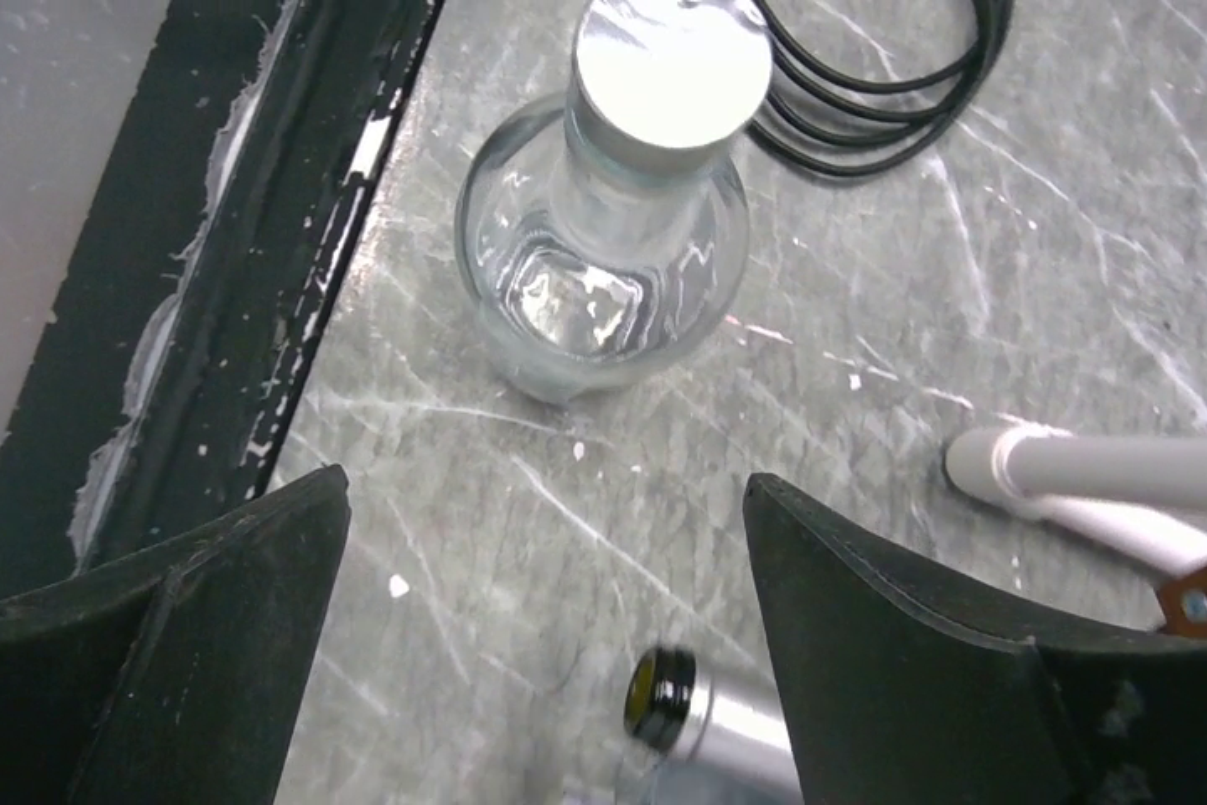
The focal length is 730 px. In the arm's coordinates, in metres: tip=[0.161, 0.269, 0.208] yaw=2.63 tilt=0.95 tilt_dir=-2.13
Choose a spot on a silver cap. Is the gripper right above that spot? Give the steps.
Silver cap: at (673, 62)
Spot straight below the gripper: (530, 471)
Error right in the image ≈ 0.020 m
Error up in the image ≈ 0.071 m
Image right, in the arm's axes = (cos(yaw), sin(yaw)) = (cos(2.63), sin(2.63)) = (-0.872, 0.490)
Image up, in the arm's axes = (-sin(yaw), cos(yaw)) = (-0.490, -0.872)
Move = error right · image right + error up · image up = 0.020 · (-0.872, 0.490) + 0.071 · (-0.490, -0.872) = (-0.052, -0.052) m
Goal = tip + move = (0.161, 0.269) + (-0.052, -0.052) = (0.109, 0.217) m
Length of the move = √((-0.052)² + (-0.052)²) = 0.074 m
Lined up (within 0.02 m)? 0.074 ≥ 0.02, so no
